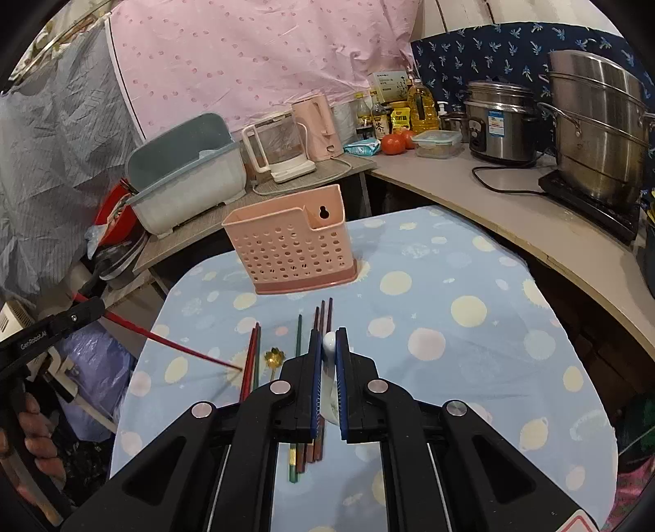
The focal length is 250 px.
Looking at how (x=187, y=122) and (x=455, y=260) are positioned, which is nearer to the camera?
(x=455, y=260)

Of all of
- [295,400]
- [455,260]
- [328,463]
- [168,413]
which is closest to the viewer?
[295,400]

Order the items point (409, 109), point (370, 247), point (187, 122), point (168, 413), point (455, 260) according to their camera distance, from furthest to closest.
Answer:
point (409, 109) > point (187, 122) > point (370, 247) > point (455, 260) > point (168, 413)

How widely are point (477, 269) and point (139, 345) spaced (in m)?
1.106

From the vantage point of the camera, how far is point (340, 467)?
19.7 centimetres

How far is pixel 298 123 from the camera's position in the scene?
75.6 cm

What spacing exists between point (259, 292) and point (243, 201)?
1.304ft

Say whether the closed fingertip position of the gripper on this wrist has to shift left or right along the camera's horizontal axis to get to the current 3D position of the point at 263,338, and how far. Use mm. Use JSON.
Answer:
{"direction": "left", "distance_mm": 98}

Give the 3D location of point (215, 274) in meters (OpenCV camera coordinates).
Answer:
(-0.260, -0.001, 0.538)

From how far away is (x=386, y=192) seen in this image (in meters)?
0.868

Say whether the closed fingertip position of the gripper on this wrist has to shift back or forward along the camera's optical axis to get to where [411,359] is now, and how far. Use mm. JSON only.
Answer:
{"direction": "forward", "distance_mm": 147}

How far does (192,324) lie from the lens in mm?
420

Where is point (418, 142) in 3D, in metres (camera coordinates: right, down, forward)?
(0.282, -0.424, 0.695)

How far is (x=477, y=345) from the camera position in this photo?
26.1 centimetres

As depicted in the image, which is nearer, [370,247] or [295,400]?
[295,400]

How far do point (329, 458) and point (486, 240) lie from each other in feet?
1.434

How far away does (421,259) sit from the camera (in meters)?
0.407

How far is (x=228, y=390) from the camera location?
11.67 inches

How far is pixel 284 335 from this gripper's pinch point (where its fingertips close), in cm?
24.0

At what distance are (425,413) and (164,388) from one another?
1.334 ft

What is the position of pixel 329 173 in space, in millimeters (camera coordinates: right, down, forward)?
(-1, -298, 706)

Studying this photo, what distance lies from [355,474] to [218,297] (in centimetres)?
40.0

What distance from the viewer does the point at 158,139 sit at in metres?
0.609

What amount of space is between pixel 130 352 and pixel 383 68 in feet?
5.583

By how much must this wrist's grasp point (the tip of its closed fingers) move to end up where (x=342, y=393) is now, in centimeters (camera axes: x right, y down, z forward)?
(0.3, 0.0, -5.7)

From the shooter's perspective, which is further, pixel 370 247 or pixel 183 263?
pixel 183 263

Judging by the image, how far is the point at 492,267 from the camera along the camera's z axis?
351 mm
